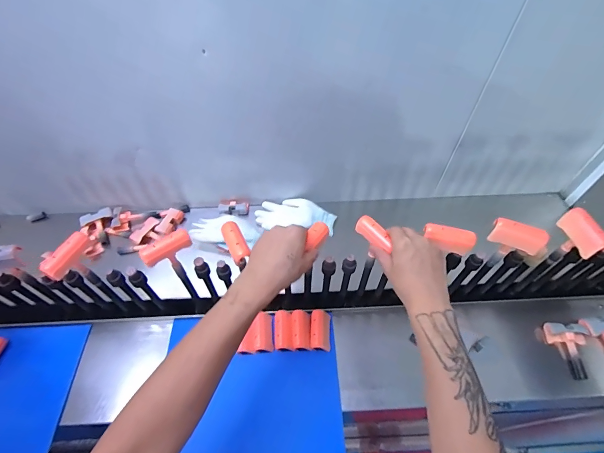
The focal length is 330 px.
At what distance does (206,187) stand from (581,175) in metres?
0.979

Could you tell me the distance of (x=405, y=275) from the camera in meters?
0.441

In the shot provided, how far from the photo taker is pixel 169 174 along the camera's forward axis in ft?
2.706

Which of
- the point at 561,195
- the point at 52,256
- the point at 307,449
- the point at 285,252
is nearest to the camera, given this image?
the point at 285,252

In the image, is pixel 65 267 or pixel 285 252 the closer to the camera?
pixel 285 252

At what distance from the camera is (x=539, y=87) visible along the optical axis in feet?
2.639

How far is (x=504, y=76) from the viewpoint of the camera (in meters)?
0.828

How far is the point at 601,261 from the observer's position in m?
0.646

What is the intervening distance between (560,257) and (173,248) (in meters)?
0.682

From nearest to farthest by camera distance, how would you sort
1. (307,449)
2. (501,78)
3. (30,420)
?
(307,449), (30,420), (501,78)

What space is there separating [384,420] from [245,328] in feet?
3.951

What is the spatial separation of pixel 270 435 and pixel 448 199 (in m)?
0.740

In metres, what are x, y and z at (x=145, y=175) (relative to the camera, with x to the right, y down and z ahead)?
(-0.385, -0.125, 0.808)

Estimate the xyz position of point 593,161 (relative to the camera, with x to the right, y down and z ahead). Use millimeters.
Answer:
(722, -160, 814)

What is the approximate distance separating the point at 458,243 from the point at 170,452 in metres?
0.477

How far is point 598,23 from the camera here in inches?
26.86

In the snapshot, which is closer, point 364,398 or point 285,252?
point 285,252

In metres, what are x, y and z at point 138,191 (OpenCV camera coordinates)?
(-0.421, -0.089, 0.847)

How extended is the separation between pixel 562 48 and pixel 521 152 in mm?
235

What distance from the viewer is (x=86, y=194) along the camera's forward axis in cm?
85.2

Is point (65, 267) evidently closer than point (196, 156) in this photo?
Yes

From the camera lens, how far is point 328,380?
25.04 inches

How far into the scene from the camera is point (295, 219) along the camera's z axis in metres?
0.831
